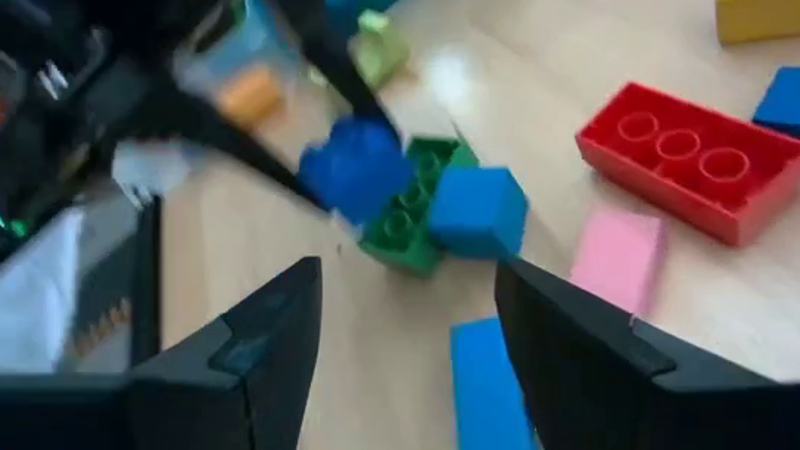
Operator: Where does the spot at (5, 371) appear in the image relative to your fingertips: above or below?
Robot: below
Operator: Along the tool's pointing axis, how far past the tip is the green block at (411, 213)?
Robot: 105 millimeters
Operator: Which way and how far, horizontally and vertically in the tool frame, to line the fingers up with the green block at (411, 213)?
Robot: right 9 millimeters, down 26 millimeters
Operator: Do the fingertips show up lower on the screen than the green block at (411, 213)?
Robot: yes
